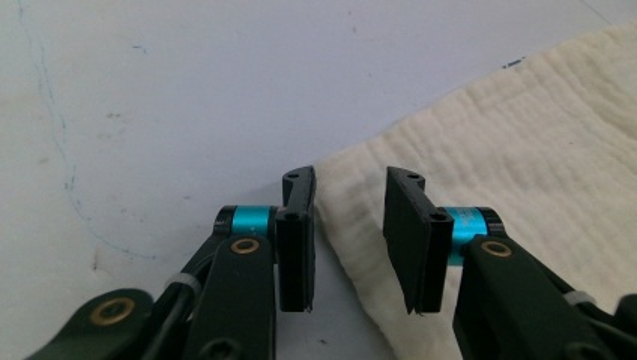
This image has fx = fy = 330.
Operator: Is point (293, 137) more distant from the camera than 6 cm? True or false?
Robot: True.
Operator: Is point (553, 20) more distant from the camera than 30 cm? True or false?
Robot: False.
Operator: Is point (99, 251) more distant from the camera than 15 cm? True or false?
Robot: False.
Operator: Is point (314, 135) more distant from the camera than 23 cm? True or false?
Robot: False.
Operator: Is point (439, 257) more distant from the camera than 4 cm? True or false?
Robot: True.
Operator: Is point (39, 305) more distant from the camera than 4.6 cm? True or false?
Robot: True.
